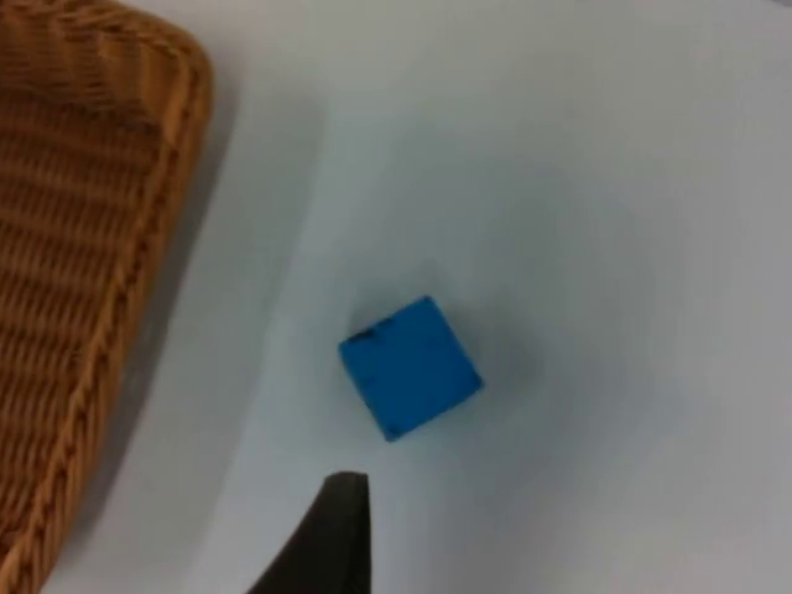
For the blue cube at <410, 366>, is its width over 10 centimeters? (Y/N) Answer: N.
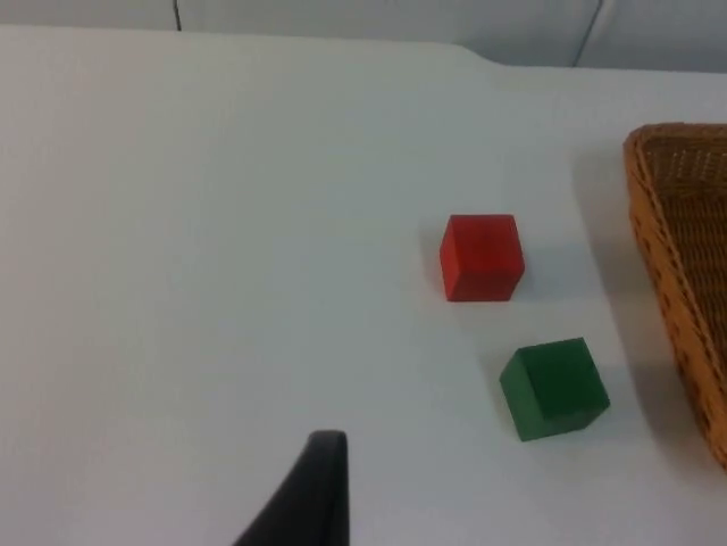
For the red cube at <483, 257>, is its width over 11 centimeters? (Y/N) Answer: N.
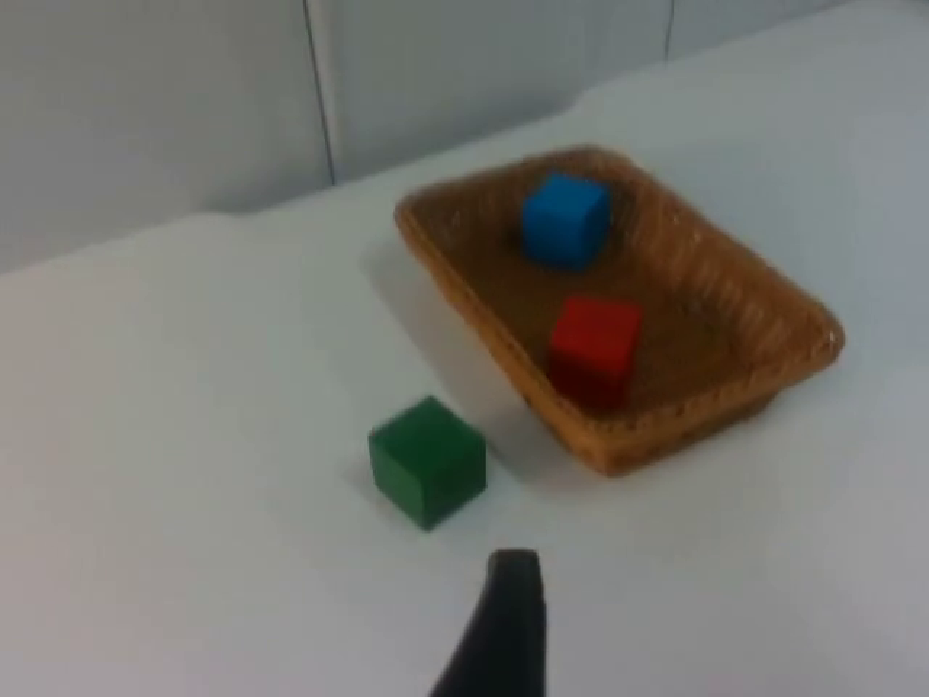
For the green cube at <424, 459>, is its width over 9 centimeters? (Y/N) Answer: N.
